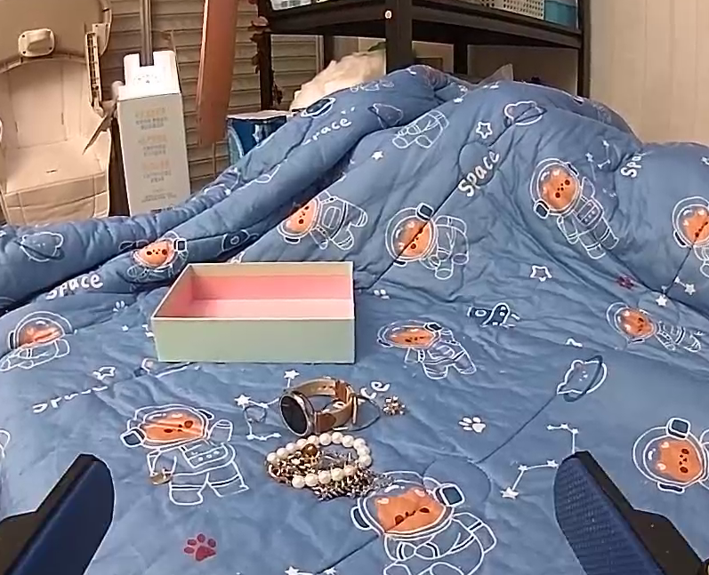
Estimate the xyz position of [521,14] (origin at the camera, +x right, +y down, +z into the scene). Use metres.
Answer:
(0.406, -0.654, 1.155)

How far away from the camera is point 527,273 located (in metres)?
0.654

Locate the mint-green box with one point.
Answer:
(256, 315)

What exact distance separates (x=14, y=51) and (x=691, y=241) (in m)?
1.684

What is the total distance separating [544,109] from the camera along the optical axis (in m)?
0.676

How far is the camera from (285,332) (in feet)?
1.680

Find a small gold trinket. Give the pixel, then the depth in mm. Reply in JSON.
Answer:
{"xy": [158, 475], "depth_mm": 366}

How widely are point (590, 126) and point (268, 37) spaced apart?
2.943 ft

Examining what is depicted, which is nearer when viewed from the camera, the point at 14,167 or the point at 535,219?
the point at 535,219

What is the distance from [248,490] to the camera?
0.358 meters

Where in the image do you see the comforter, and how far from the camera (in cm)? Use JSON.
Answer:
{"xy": [597, 435], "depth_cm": 41.2}

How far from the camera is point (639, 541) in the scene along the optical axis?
0.076 m

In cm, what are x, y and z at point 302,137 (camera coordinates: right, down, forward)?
(-7.8, -23.1, 81.6)

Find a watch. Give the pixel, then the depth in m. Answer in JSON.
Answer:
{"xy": [322, 407], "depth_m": 0.464}

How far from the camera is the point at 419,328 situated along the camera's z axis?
593 mm

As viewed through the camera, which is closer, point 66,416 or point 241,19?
point 66,416

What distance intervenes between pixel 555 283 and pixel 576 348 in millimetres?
130

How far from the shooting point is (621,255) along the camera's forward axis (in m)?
0.619

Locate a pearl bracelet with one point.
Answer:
[322, 459]

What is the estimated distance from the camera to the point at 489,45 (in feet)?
5.567

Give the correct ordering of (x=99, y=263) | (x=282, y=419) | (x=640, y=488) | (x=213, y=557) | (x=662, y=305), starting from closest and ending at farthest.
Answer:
1. (x=213, y=557)
2. (x=640, y=488)
3. (x=282, y=419)
4. (x=662, y=305)
5. (x=99, y=263)

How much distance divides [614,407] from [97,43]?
5.370 feet
